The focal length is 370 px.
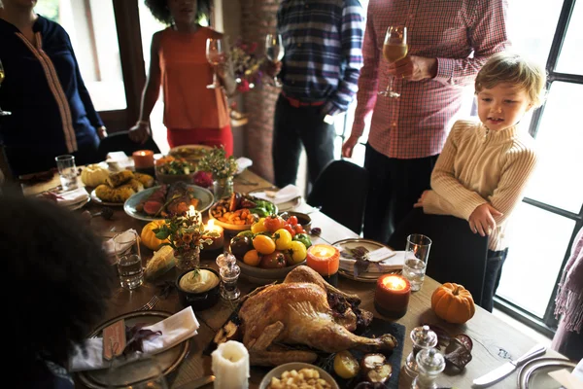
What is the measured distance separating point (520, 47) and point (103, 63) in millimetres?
3127

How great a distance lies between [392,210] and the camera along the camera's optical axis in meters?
2.06

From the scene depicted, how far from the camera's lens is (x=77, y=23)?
9.78 feet

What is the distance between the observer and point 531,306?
2.26 meters

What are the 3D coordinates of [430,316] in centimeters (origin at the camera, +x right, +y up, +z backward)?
(40, -35, -104)

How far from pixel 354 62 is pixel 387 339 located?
1.92 m

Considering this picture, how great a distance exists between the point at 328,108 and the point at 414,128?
29.8 inches

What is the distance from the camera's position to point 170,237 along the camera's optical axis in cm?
110

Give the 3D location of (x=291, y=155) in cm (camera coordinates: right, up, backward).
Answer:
(0, 31, -284)

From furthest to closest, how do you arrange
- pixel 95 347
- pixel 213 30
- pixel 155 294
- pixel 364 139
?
pixel 364 139 > pixel 213 30 > pixel 155 294 > pixel 95 347

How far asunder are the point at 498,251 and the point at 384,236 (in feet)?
2.27

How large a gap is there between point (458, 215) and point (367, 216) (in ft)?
2.36

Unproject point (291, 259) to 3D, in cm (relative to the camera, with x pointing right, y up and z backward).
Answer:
(0, -21, -116)

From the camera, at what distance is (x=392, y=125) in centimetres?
190

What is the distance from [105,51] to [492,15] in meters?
2.95

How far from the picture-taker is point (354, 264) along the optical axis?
120cm

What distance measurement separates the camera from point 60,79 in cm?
210

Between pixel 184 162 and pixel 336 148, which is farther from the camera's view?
pixel 336 148

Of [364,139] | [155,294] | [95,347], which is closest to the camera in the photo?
[95,347]

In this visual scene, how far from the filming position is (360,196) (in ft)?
6.05

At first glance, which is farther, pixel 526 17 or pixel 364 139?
pixel 364 139

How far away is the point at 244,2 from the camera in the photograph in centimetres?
361

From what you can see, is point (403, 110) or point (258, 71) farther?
point (258, 71)
